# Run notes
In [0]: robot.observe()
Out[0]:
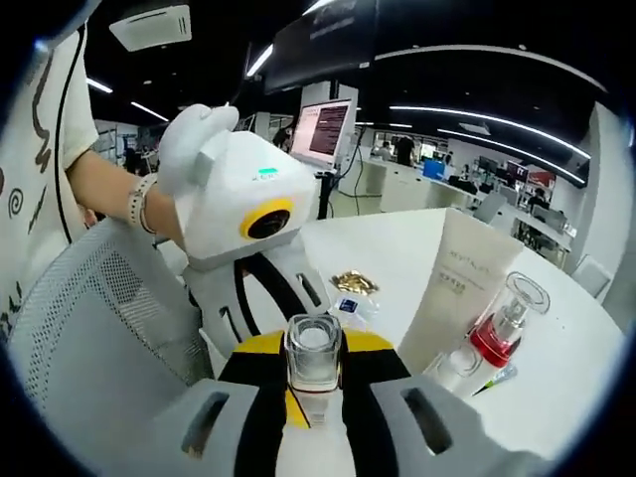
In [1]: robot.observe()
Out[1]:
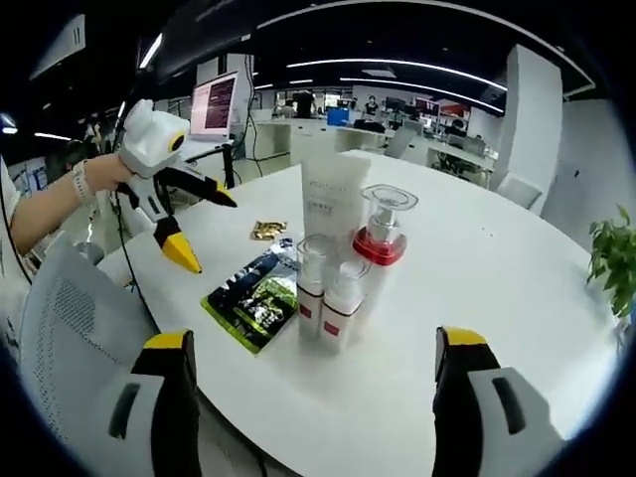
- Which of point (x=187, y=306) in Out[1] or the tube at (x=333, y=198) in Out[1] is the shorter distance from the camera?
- the tube at (x=333, y=198) in Out[1]
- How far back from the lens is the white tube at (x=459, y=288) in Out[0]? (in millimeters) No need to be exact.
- 114 mm
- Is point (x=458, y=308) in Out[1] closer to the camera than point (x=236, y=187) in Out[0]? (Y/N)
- N
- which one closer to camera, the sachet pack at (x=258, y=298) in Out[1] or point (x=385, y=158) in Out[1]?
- the sachet pack at (x=258, y=298) in Out[1]
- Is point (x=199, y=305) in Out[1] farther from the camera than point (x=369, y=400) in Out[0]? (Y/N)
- Y
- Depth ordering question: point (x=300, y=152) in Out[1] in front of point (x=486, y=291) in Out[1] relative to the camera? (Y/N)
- N
